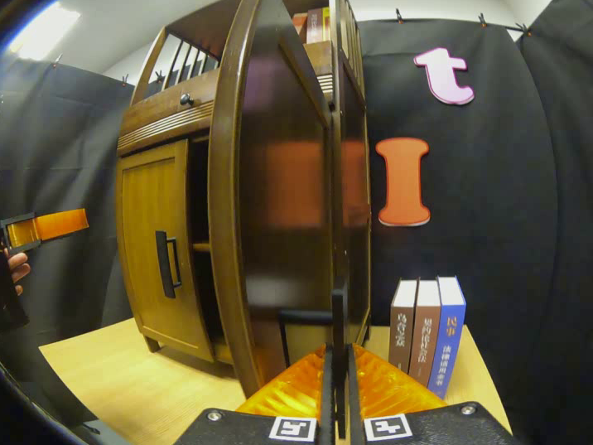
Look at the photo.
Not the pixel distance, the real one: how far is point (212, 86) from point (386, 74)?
about 67cm
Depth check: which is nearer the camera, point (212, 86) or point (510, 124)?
point (212, 86)
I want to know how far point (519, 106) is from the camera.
about 60cm
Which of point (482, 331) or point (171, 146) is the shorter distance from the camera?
point (171, 146)
